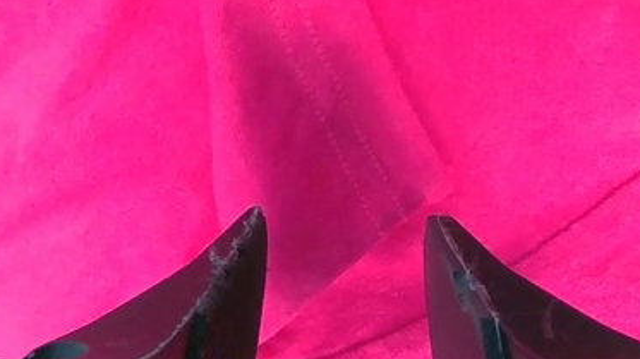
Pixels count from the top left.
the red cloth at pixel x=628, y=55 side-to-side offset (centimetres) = 6.2 to the right
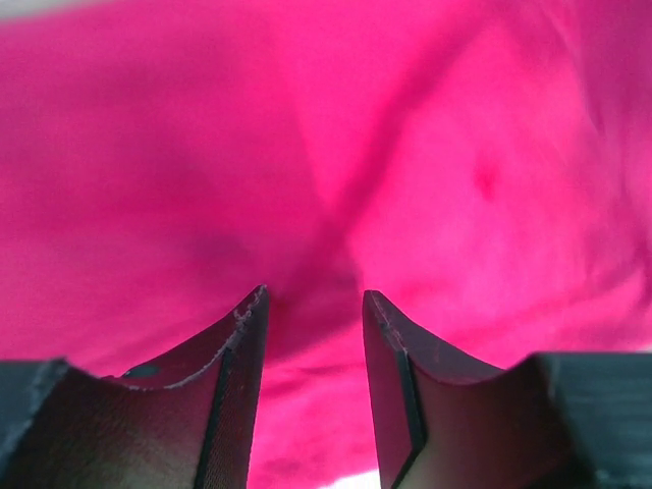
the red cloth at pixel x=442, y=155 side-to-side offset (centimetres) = 5.1 to the right
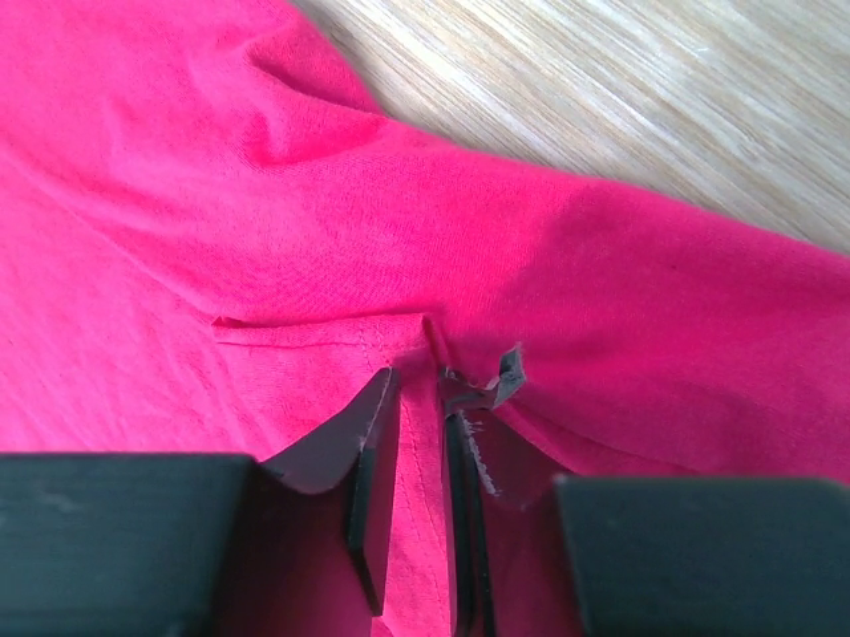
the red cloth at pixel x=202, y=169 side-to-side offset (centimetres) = 7.0 to the left
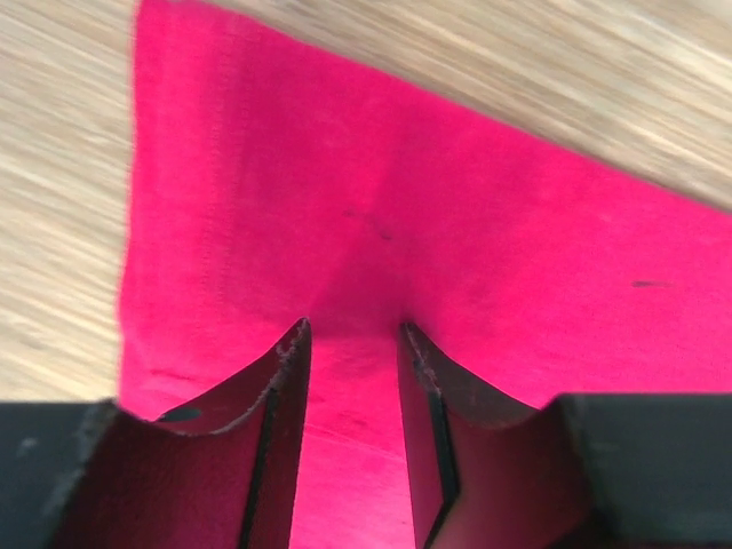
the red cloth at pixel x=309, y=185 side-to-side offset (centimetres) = 1.4 to the left
